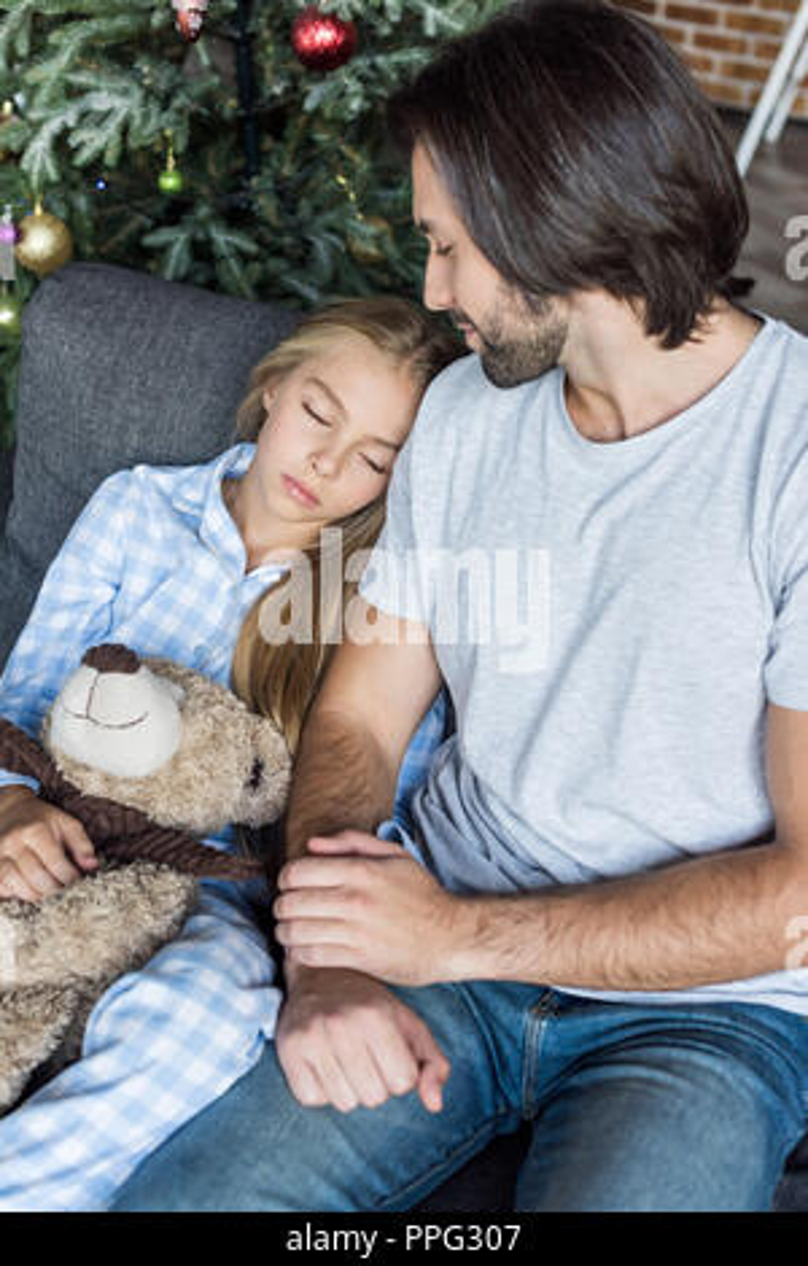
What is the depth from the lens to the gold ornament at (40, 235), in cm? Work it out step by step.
Edges: (39, 203), (39, 276)
True size across the view: about 11.8 cm
Size in pixels = 276 - 203 = 73 px
Focal length: about 1290 px
Distance from the camera = focal length * true size / size in pixels = 1290 * 11.8 / 73 = 208.5 cm
